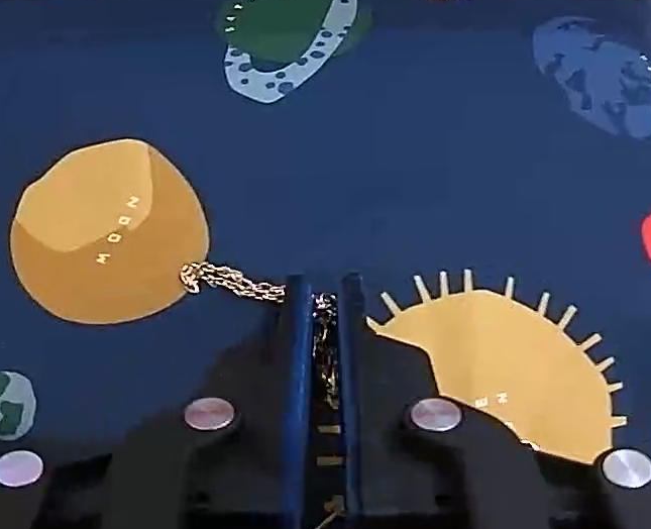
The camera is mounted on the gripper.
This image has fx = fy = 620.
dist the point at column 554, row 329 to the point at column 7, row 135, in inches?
5.6 inches.
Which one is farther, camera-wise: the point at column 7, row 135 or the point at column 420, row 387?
The point at column 7, row 135.
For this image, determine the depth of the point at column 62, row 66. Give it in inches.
6.1 inches.
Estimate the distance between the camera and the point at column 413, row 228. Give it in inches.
5.8 inches.
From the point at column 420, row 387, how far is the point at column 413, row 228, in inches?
2.4 inches.
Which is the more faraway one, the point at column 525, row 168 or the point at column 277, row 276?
The point at column 525, row 168.
